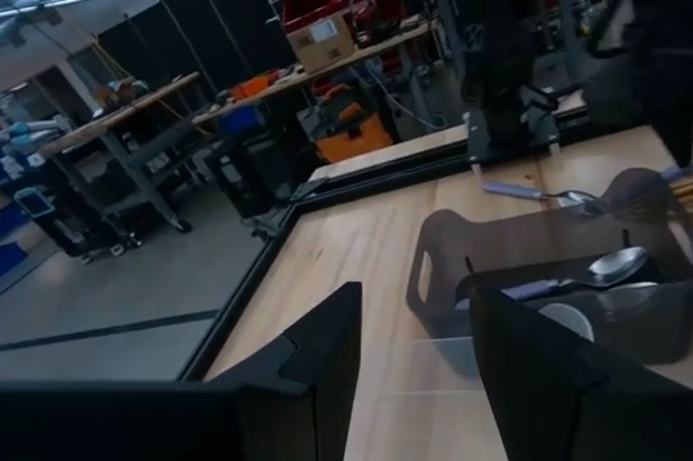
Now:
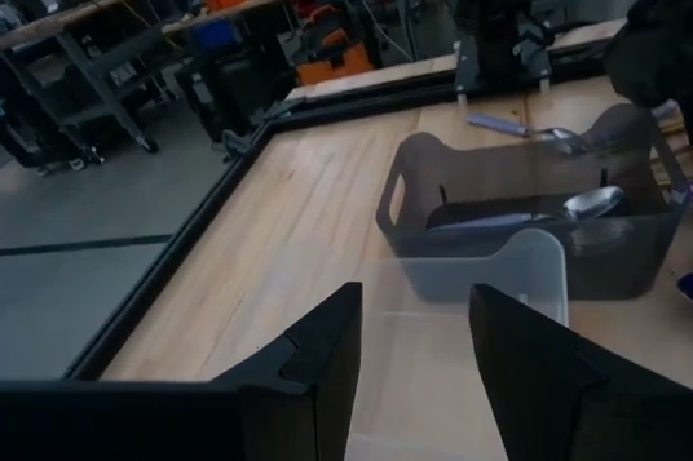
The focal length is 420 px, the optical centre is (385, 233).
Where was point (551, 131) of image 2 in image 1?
[566, 193]
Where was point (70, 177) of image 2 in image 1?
[111, 262]
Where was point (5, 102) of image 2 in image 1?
[55, 199]
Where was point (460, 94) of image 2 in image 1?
[474, 164]
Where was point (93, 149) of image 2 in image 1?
[132, 234]
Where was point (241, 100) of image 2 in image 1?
[266, 176]
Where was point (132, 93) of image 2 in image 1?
[166, 179]
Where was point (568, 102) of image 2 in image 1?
[579, 163]
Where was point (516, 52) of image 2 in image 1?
[523, 120]
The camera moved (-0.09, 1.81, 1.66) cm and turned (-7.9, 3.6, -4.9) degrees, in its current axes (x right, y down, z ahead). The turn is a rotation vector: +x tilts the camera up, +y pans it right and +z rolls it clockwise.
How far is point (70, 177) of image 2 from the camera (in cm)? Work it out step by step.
Match in image 1: (111, 262)
Lens distortion: small
With the camera's turn undone = (111, 262) rotated by (7.9, -3.6, 4.9) degrees = (71, 178)
Shift in x = 71 - 70 = 1 px, too small to triangulate
Estimated depth ~ 332.9 cm
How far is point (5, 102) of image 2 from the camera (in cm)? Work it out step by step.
Match in image 1: (55, 199)
Lens distortion: small
With the camera's turn undone = (55, 199) rotated by (7.9, -3.6, 4.9) degrees = (7, 104)
Shift in x = 7 - 5 = 2 px, too small to triangulate
Estimated depth ~ 305.5 cm
